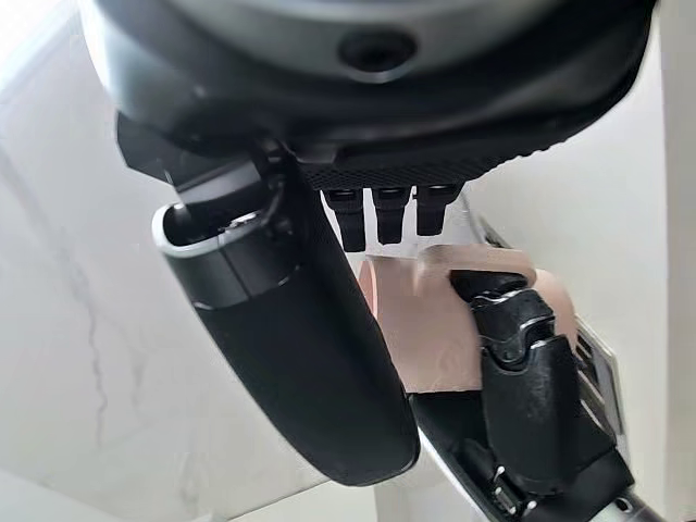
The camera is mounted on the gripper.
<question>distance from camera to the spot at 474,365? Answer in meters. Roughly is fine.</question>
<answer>The spot at 474,365 sits about 0.18 meters away.</answer>
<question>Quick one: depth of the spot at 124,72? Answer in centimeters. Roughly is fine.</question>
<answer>5 centimeters, roughly.</answer>
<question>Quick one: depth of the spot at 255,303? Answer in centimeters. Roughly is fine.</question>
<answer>6 centimeters, roughly.</answer>
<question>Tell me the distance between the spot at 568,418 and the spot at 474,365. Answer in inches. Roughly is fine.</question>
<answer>They're about 2 inches apart.</answer>
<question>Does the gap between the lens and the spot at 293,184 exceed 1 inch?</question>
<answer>Yes.</answer>
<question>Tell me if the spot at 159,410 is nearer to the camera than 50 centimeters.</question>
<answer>No.</answer>
